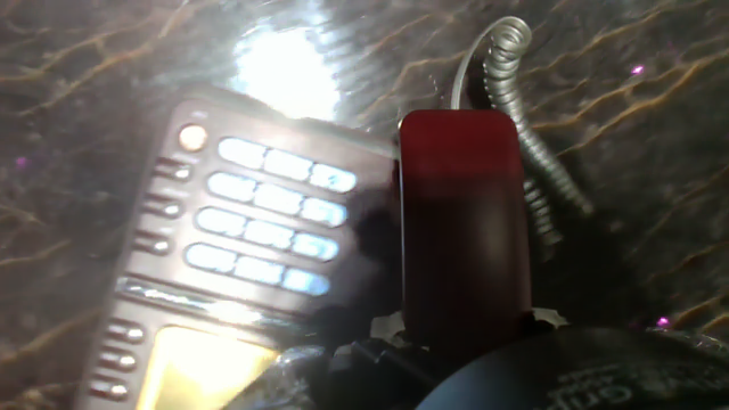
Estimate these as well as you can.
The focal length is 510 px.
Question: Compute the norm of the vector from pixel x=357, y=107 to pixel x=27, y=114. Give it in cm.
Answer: Straight line: 17.6 cm.

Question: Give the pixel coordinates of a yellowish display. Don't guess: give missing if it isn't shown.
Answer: x=211, y=365

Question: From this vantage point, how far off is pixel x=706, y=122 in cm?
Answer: Maybe 31.3 cm.

